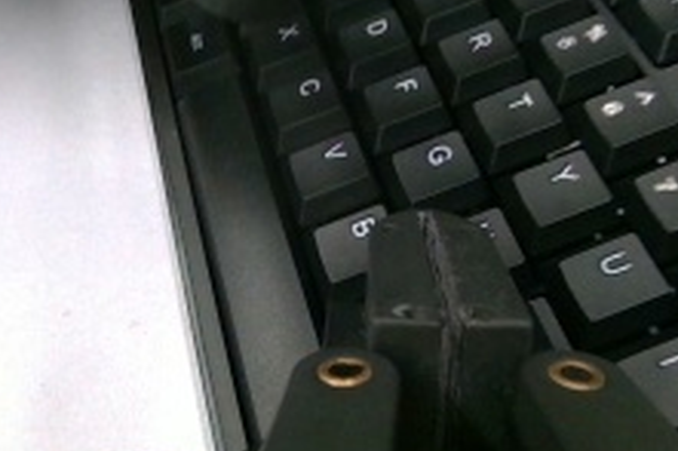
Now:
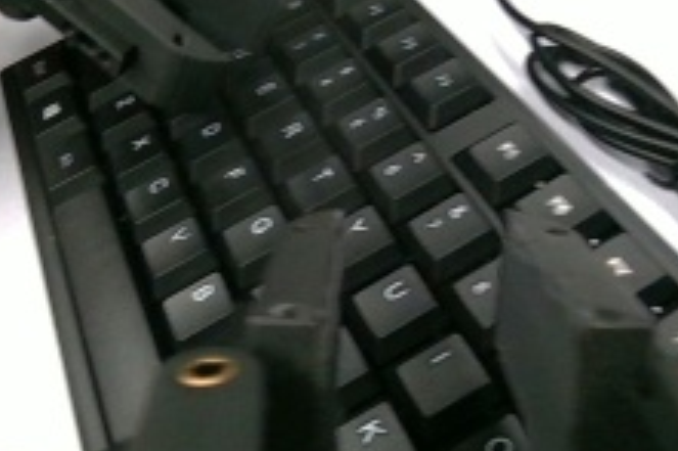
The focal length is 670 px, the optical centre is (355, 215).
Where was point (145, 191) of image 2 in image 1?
[293, 93]
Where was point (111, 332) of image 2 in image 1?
[247, 258]
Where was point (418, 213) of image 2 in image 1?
[646, 168]
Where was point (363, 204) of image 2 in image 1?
[571, 146]
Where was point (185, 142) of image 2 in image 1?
[343, 39]
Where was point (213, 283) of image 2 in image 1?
[375, 217]
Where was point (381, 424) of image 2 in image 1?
hidden
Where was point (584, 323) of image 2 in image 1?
on the gripper
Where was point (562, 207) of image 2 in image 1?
out of view
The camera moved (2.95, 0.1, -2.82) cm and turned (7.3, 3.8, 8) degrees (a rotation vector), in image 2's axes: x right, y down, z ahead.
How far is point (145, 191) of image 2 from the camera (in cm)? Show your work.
Same point in image 1: (293, 93)
Lens distortion: small
Corrected for the turn = (293, 93) rotated by (-7.3, -3.8, -8) degrees = (239, 192)
Parallax in x = 239 − 145 = 94 px
Pixels from centre = 239 − 355 = -116 px
Depth = (focal length × move right − pixels from centre × move ahead) ÷ parallax = (670 × 2.95 − (-116) × (-2.82)) ÷ 94 = (1976.5 − 327.12) ÷ 94 = 1649.38 ÷ 94 = 17.5 cm
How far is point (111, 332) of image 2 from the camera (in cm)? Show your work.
Same point in image 1: (247, 258)
Lens distortion: small
Corrected for the turn = (247, 258) rotated by (-7.3, -3.8, -8) degrees = (212, 364)
Parallax in x = 212 − 111 = 101 px
Pixels from centre = 212 − 355 = -143 px
Depth = (focal length × move right − pixels from centre × move ahead) ÷ parallax = (670 × 2.95 − (-143) × (-2.82)) ÷ 101 = (1976.5 − 403.26) ÷ 101 = 1573.24 ÷ 101 = 15.6 cm
